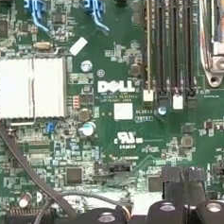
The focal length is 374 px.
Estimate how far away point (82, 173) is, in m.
0.266
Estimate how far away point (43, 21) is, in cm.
26.8
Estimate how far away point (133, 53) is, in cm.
27.2
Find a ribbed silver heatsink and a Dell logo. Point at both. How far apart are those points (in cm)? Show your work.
Ribbed silver heatsink: at (33, 88), depth: about 25.7 cm
Dell logo: at (116, 85), depth: about 27.0 cm
Offset across the image: about 5.6 cm
Depth offset = 27.0 - 25.7 = 1.3 cm
Straight-line distance = sqrt(offset across the image^2 + depth offset^2) = sqrt(5.6^2 + 1.3^2) = 5.7 cm
